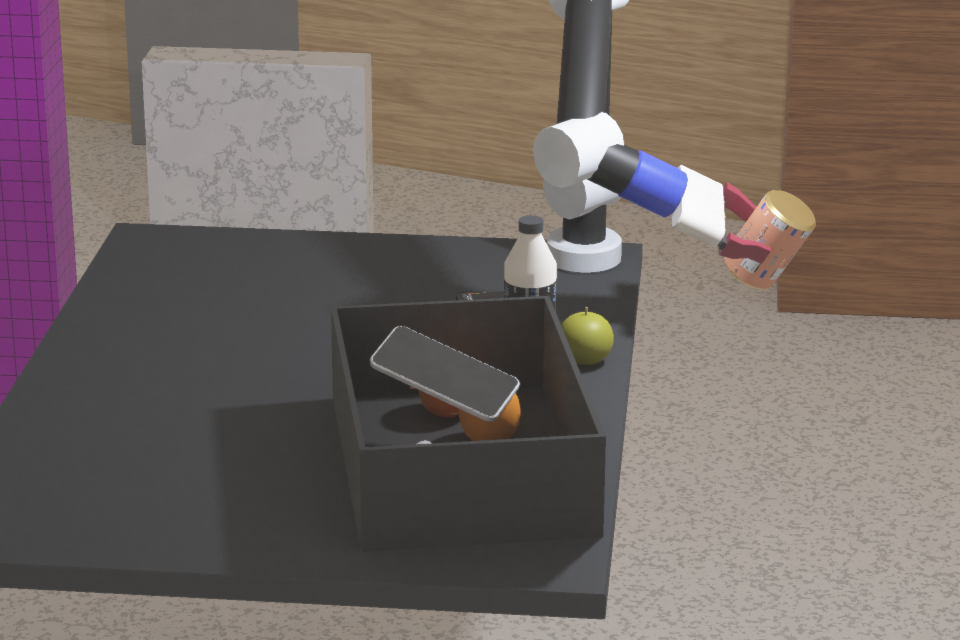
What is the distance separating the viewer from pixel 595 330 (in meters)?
3.054

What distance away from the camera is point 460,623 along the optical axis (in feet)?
13.473

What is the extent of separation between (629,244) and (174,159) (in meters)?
2.163

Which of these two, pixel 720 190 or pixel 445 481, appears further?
pixel 720 190

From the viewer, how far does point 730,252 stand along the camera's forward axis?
3.102 meters

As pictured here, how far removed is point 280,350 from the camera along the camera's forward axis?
3.125 m

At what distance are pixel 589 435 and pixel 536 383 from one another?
15.18 inches

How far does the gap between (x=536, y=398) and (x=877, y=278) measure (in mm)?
2369

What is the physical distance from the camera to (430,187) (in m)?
5.961

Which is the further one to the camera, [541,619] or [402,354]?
[541,619]

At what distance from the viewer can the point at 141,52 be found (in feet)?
20.098

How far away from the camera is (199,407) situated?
2.974m

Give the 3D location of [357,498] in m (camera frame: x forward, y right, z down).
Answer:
(2.670, -0.131, 0.190)

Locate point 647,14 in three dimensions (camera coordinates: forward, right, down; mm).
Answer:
(5672, 379, -692)

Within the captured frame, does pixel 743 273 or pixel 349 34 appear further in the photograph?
pixel 349 34

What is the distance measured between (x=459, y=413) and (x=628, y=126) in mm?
3005

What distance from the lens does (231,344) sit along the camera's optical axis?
3.141 meters
